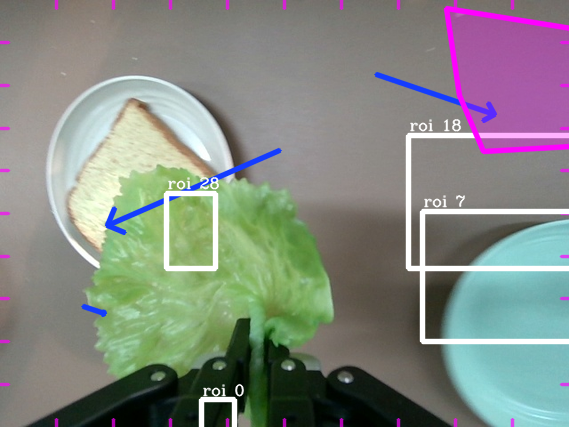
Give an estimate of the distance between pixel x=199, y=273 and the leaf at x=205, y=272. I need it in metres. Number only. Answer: 0.003
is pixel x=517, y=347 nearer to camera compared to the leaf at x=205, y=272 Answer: no
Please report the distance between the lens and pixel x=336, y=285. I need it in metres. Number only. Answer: 0.332
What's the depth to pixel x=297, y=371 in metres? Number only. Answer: 0.114
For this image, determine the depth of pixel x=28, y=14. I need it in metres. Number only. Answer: 0.369
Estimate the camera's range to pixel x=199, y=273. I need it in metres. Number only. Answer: 0.162
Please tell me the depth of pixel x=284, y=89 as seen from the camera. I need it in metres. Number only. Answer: 0.324
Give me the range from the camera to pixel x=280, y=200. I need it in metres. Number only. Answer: 0.153
